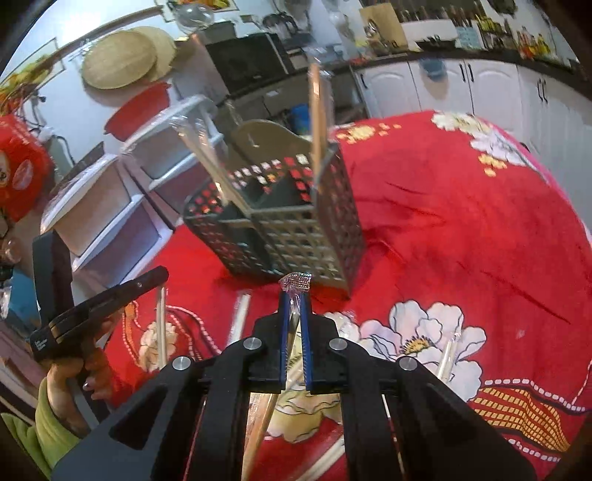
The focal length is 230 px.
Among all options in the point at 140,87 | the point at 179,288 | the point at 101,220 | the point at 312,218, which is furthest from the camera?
the point at 140,87

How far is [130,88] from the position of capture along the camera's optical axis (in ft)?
2.102

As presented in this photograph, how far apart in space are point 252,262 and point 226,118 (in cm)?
75.2

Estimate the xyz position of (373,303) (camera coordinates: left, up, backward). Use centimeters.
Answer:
(-7.2, -5.4, -19.1)

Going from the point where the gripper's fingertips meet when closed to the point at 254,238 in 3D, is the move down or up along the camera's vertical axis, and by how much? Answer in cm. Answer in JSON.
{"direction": "up", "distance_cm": 4.2}

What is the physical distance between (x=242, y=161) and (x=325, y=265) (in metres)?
0.145

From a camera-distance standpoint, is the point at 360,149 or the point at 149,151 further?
the point at 149,151

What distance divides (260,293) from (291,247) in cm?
8.8

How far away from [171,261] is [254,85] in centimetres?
78.3

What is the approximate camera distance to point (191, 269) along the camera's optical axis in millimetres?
356

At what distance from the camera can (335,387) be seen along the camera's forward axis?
6.3 centimetres

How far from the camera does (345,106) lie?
151.6 centimetres

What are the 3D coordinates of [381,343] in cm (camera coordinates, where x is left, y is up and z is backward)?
(-7.1, -8.1, -16.2)

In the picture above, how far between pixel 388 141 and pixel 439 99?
1.328 metres

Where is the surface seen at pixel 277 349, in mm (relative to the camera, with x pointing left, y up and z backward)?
(6, -39, -77)

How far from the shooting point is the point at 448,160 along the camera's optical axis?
0.902 ft

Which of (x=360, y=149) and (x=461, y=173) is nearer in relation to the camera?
(x=461, y=173)

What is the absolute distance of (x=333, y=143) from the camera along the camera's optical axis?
17.5 centimetres

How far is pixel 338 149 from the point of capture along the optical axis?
170mm

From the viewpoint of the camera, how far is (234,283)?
0.944 feet

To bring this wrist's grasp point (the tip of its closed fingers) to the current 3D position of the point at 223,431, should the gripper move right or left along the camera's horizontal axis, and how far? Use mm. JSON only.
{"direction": "left", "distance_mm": 18}

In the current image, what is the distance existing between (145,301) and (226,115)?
718 mm

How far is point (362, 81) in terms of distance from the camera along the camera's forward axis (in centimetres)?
131.8

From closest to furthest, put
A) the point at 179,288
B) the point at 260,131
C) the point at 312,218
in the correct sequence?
the point at 312,218 < the point at 260,131 < the point at 179,288

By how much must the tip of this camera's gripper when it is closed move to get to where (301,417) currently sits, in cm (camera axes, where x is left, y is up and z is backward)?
(-0.5, -10.0, -1.1)

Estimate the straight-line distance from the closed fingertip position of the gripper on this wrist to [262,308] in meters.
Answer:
0.118

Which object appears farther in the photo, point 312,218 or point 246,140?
point 246,140
